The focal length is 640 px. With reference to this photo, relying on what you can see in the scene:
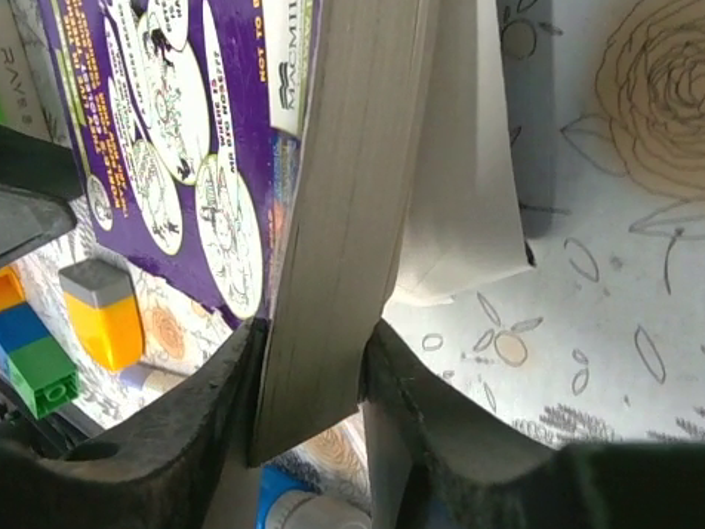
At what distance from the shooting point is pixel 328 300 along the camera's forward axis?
0.11 m

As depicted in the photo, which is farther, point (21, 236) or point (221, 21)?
point (21, 236)

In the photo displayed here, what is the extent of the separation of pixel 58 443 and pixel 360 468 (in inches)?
14.77

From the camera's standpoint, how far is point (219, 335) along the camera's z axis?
27.2 cm

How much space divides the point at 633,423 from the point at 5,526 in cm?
14.6

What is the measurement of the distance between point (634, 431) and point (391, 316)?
72mm

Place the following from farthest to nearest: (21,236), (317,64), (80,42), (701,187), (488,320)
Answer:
(21,236) → (80,42) → (488,320) → (701,187) → (317,64)

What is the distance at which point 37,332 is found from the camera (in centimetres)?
43.9

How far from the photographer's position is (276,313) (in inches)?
4.33

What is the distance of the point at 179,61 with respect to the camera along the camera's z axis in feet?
0.53

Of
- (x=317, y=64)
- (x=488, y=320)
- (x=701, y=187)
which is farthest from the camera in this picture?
(x=488, y=320)

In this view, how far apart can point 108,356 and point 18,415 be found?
1.035 feet

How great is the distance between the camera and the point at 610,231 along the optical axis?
138 millimetres

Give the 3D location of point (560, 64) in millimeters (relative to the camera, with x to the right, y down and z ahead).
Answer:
(42, -41, 132)

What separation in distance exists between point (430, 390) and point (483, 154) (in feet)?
0.19

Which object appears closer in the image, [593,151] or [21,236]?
[593,151]

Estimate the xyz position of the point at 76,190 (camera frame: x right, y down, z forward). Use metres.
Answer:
(-0.123, -0.033, 0.276)

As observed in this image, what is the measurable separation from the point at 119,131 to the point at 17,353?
11.22 inches

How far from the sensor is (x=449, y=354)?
0.599 ft

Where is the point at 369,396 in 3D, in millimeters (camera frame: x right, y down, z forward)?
(3, 26, 125)

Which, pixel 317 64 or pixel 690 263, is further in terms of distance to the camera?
pixel 690 263

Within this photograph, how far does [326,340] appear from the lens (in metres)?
0.12

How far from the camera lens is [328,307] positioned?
0.376 feet
